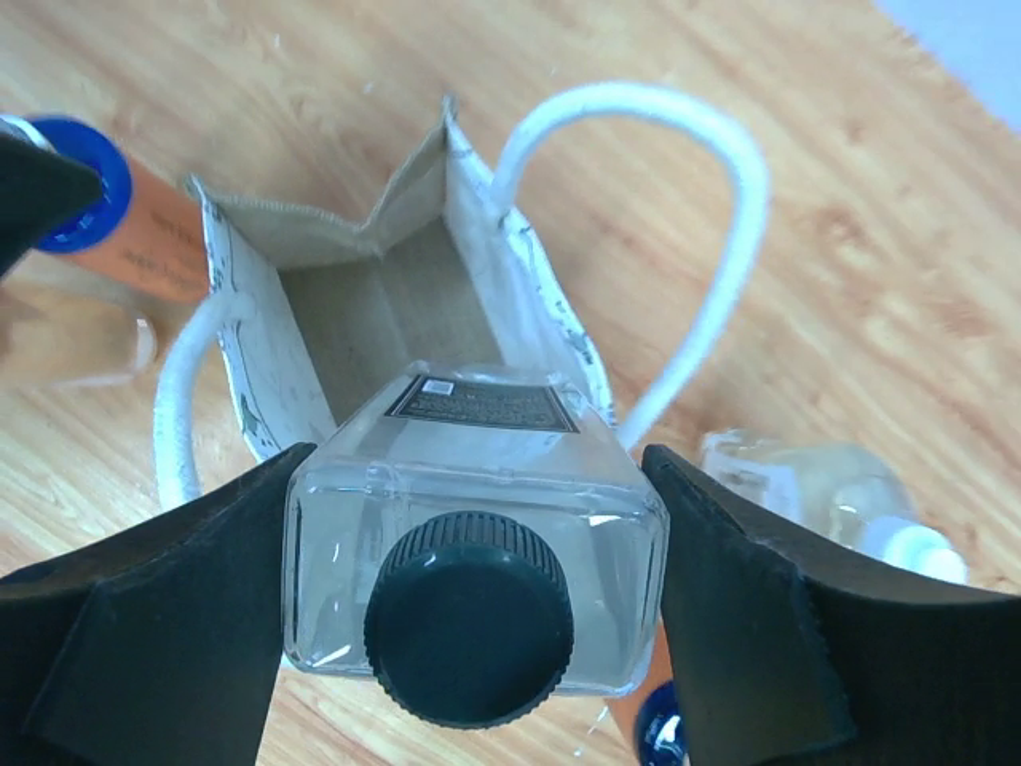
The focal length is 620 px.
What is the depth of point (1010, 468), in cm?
46.0
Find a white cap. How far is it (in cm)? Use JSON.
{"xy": [924, 552], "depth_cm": 24.8}
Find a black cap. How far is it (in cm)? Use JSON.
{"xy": [471, 551], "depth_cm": 9.0}
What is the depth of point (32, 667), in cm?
6.0
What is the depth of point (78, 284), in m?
0.38
